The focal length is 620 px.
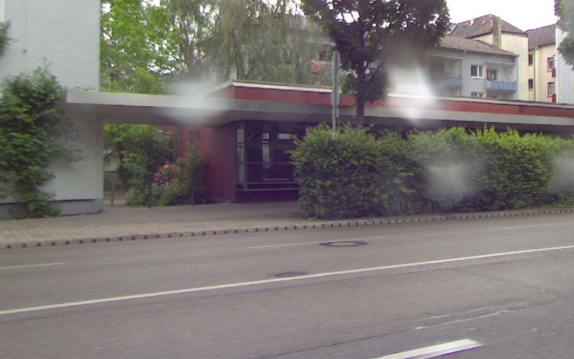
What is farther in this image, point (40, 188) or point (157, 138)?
point (157, 138)

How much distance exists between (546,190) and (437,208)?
5.63 meters

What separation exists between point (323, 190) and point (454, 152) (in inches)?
173

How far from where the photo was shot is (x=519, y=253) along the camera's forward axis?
354 inches

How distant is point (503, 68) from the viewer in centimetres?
6601

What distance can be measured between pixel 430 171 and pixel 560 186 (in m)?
6.11

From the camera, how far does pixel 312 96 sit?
21.3m

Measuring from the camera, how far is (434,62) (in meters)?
62.2

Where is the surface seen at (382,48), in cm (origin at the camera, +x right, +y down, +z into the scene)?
(264, -345, 1678)

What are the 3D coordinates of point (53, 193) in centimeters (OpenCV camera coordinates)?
(-612, 34, 1666)

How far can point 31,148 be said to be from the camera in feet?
51.6

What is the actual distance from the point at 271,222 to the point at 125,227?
322 centimetres

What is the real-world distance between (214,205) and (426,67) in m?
46.1

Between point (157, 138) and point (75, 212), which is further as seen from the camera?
point (157, 138)

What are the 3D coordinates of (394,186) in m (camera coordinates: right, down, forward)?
(2.91, 0.16, 16.62)

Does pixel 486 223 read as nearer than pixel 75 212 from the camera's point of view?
Yes

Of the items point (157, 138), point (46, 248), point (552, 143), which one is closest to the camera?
point (46, 248)

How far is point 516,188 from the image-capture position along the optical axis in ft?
62.1

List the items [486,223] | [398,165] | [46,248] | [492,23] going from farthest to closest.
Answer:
[492,23] > [398,165] > [486,223] > [46,248]

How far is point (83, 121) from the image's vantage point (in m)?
17.2

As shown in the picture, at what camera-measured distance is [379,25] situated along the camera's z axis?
1820cm

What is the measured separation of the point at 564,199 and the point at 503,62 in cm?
5020

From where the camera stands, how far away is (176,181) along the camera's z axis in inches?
882
